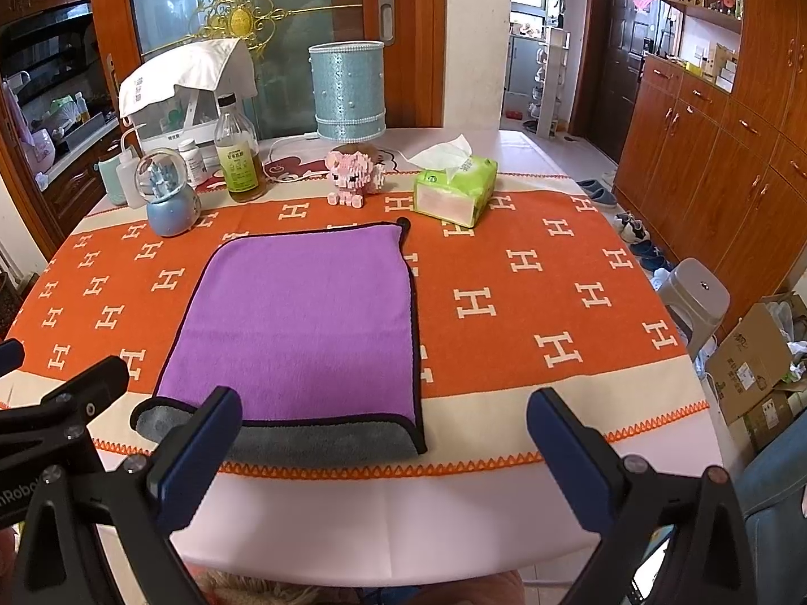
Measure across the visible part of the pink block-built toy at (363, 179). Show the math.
Actual span: about 9.0 cm
Edge pixels: (329, 178), (384, 181)
Apparent span = sqrt((384 - 329)^2 + (181 - 178)^2) = 55 px
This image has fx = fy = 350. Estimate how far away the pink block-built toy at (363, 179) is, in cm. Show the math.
Depth = focal length * actual span / apparent span = 350 * 9.0 / 55 = 57.3 cm
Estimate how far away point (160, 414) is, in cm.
27.6
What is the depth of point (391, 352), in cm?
35.9
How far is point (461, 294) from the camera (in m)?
0.42
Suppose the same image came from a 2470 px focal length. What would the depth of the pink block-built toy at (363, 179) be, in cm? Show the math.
Depth = focal length * actual span / apparent span = 2470 * 9.0 / 55 = 404.2 cm
